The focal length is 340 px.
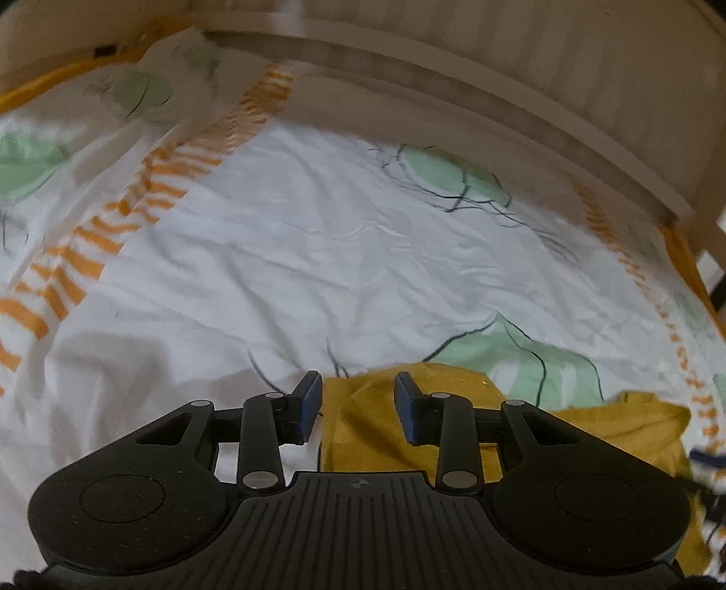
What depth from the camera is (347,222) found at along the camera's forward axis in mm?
343

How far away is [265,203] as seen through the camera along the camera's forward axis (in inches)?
12.95

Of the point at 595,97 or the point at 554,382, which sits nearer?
the point at 554,382

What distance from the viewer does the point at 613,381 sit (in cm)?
25.6

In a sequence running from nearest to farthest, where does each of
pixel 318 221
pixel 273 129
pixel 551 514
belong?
1. pixel 551 514
2. pixel 318 221
3. pixel 273 129

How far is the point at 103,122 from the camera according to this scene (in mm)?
304

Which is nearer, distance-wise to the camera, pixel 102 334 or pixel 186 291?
pixel 102 334

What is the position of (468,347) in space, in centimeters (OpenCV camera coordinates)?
(8.7, 3.4, 25.6)

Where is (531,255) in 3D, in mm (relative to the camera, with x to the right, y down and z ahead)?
(226, -64, 398)

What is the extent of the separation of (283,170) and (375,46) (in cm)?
53.9

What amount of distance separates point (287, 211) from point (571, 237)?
0.489m

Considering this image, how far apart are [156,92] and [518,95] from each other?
2.607 ft

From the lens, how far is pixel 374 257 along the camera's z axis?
313 mm

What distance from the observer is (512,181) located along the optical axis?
2.012 ft

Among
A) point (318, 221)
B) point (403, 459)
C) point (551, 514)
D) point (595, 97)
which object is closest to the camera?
point (551, 514)

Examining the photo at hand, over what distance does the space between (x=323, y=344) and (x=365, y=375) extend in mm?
45

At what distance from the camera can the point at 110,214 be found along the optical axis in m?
0.258

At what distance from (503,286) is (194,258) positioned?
0.994 feet

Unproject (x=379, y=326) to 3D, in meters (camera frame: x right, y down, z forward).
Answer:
(0.016, 0.017, 0.258)

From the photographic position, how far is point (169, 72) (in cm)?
42.5

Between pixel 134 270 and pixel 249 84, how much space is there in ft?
1.876

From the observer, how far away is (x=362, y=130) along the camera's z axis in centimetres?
59.5
